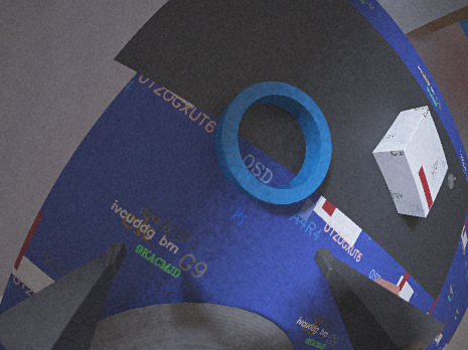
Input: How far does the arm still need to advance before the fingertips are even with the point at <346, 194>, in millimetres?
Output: 101 mm
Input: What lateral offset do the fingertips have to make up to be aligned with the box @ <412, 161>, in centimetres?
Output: 20.6 cm right
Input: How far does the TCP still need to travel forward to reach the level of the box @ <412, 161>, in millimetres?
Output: 80 mm
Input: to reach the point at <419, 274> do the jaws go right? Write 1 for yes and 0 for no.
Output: 1
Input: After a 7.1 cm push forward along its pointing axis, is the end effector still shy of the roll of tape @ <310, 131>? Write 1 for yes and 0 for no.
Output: 1
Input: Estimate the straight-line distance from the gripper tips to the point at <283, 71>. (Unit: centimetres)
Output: 17.7 cm
